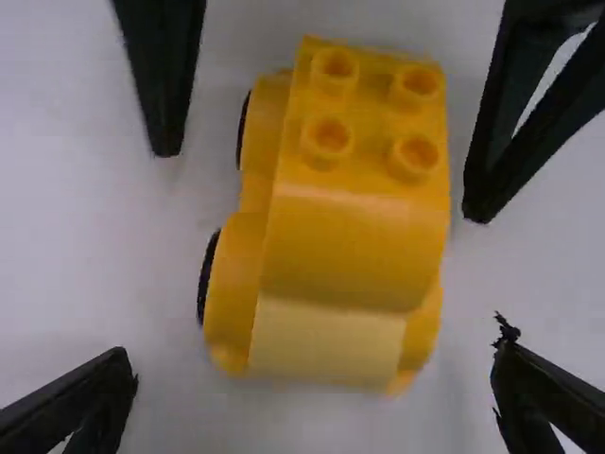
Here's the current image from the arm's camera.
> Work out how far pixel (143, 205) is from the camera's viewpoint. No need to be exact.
approx. 12 centimetres
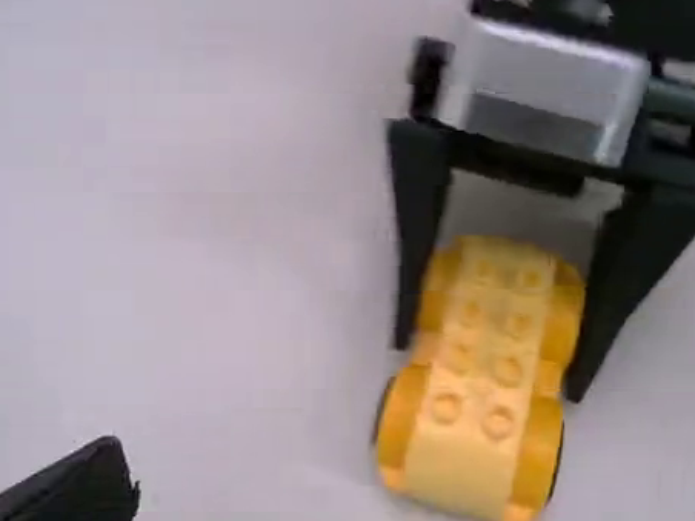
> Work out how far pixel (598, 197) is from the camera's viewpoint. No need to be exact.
approx. 27 centimetres
